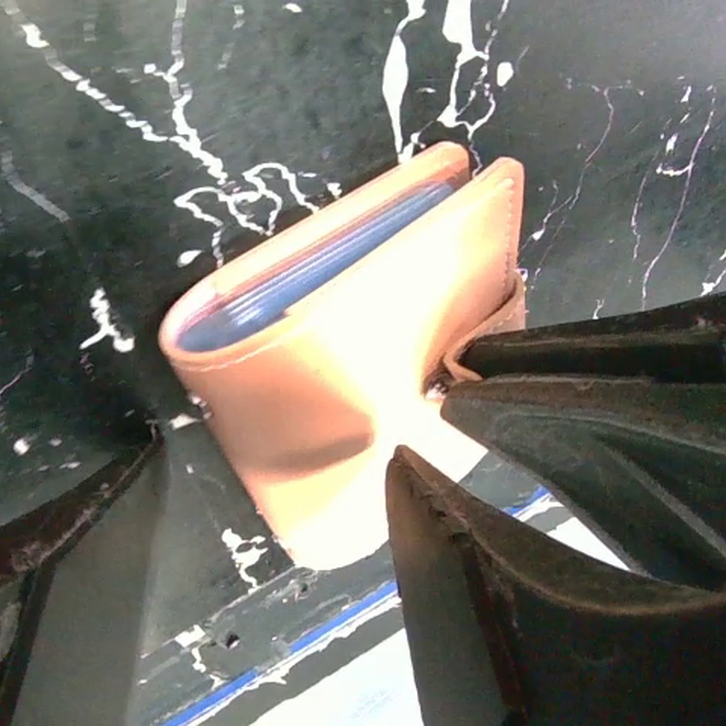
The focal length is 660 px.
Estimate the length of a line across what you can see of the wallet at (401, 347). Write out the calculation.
True size ≈ 8.0 cm
Edge pixels: (224, 452), (520, 277)
Size in pixels = √((520 - 224)² + (452 - 277)²) = 344 px
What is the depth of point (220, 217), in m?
0.117
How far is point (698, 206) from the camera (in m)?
0.201
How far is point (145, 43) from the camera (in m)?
0.092
